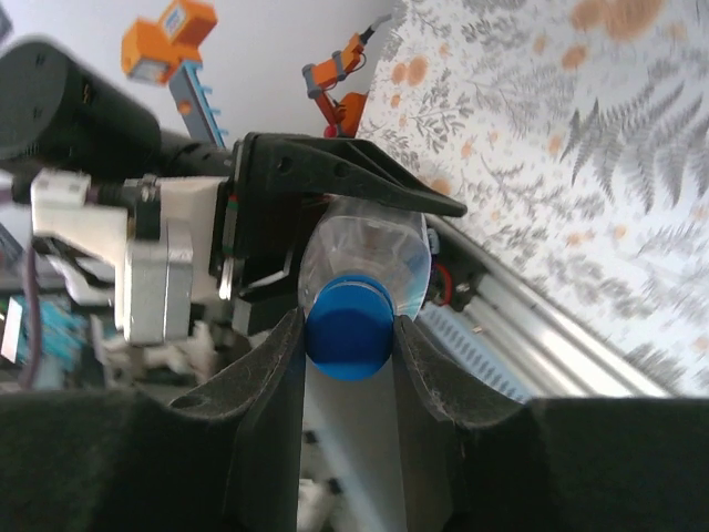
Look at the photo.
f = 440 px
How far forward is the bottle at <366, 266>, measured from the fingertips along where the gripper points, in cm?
3
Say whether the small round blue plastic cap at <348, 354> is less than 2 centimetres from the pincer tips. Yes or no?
no
